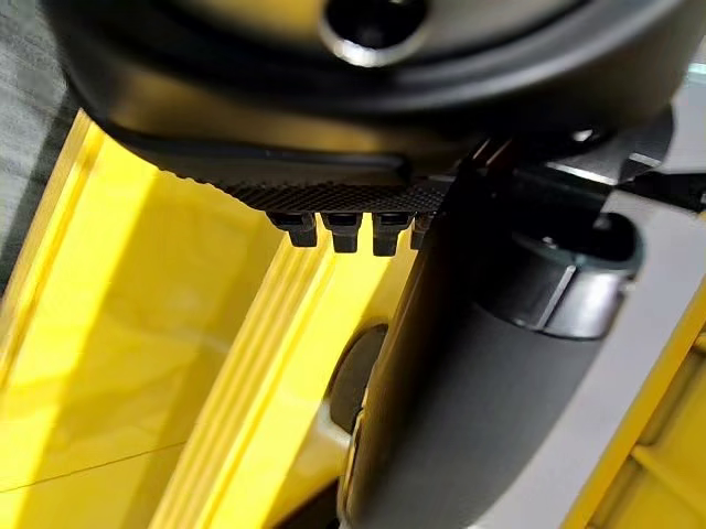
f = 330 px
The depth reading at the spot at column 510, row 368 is 66mm.
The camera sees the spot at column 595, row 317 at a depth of 59mm.
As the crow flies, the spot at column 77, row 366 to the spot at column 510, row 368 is 642mm.
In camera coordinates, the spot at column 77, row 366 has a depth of 498mm.
